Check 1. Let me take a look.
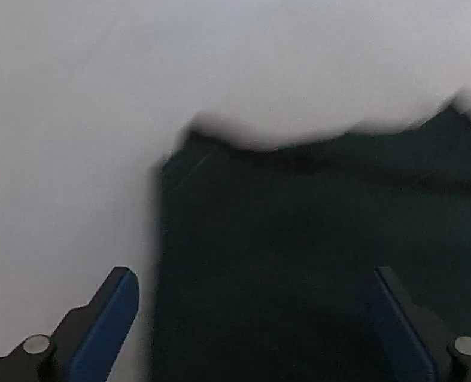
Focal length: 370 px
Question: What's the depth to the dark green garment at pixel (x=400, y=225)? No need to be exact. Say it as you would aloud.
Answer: one hundred seventy-three millimetres

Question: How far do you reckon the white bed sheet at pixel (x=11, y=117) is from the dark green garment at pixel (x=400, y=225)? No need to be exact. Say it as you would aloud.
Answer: two hundred fifty millimetres

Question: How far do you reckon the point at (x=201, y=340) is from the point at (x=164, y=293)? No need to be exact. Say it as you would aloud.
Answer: twenty-six millimetres

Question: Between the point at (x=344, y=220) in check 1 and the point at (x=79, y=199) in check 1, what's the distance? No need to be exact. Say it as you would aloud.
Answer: one hundred thirty-five millimetres

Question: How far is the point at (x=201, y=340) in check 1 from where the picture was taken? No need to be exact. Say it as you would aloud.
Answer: one hundred thirty-four millimetres

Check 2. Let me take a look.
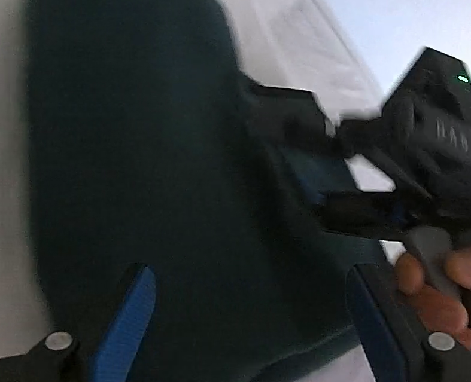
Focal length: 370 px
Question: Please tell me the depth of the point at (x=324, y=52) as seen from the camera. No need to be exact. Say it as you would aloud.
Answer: five hundred twenty millimetres

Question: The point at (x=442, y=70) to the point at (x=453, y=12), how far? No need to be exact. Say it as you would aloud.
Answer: one thousand three hundred thirty-four millimetres

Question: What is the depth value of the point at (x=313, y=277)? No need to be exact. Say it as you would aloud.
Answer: two hundred thirty-four millimetres

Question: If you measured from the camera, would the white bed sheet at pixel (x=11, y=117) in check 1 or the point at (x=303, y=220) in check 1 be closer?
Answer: the point at (x=303, y=220) in check 1

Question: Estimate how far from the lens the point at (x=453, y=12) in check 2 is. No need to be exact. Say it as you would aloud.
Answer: one thousand one hundred seventeen millimetres

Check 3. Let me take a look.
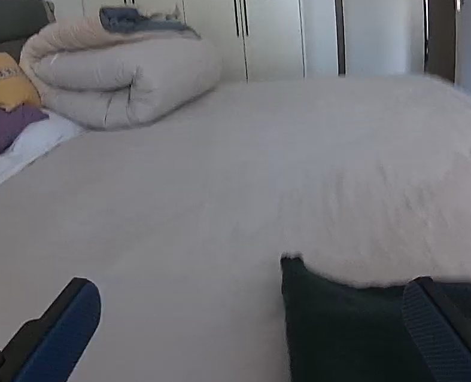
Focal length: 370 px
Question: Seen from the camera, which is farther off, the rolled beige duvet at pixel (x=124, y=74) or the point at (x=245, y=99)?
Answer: the point at (x=245, y=99)

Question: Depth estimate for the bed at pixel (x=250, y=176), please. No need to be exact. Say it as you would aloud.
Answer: eight hundred ten millimetres

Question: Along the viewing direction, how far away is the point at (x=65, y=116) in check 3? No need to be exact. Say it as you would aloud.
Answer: one thousand four hundred fifty-eight millimetres

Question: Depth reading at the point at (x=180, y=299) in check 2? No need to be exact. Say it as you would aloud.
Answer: one hundred eighty-two millimetres

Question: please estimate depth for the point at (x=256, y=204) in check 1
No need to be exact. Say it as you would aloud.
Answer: one hundred seventy-six millimetres

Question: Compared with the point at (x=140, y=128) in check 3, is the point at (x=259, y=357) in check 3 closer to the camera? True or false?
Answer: true

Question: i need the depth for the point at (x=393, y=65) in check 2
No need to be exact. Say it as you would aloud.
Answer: one thousand three hundred thirty-four millimetres

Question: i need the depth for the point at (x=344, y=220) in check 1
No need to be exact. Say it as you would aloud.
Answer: one hundred seventy-three millimetres

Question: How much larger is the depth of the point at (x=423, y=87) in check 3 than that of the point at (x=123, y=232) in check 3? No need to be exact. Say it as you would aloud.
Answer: seven hundred six millimetres

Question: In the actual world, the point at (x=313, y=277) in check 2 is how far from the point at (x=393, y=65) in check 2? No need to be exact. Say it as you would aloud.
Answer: one thousand three hundred seventy millimetres

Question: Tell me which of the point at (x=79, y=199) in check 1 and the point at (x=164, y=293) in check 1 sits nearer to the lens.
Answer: the point at (x=164, y=293) in check 1

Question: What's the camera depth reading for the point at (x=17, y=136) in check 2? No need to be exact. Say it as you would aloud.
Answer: one hundred eighty-three millimetres

